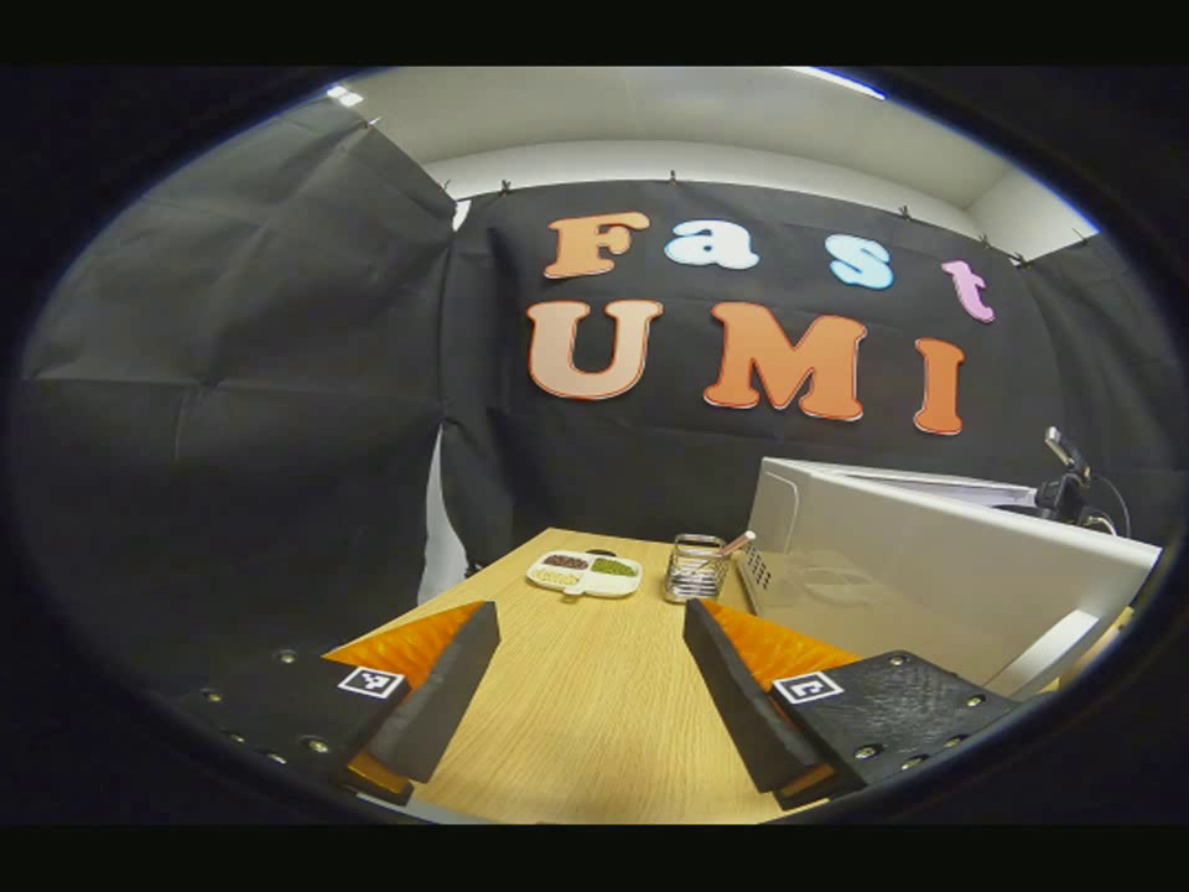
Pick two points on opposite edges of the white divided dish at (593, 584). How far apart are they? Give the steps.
Actual size ≈ 18.6 cm
Opposite edges: (528, 570), (641, 578)
Size in the image = √((641 - 528)² + (578 - 570)²) = 113 px
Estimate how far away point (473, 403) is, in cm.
103.7
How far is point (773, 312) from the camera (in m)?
0.803
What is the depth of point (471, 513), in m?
1.063
